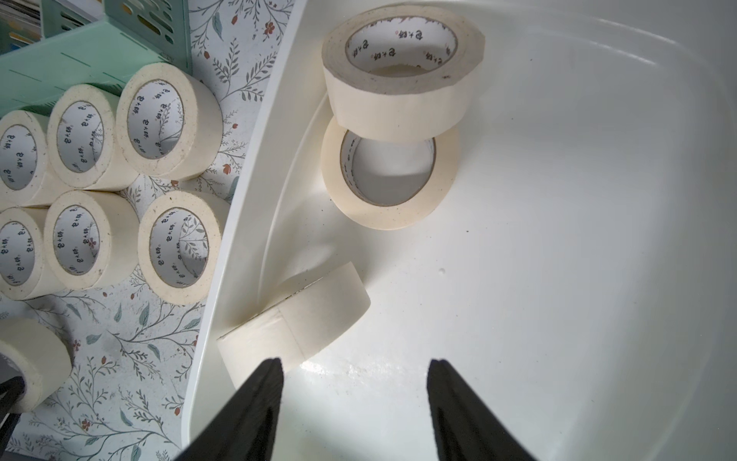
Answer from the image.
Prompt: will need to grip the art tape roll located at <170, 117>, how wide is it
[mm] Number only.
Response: 124

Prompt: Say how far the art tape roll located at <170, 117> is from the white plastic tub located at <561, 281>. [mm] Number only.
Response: 463

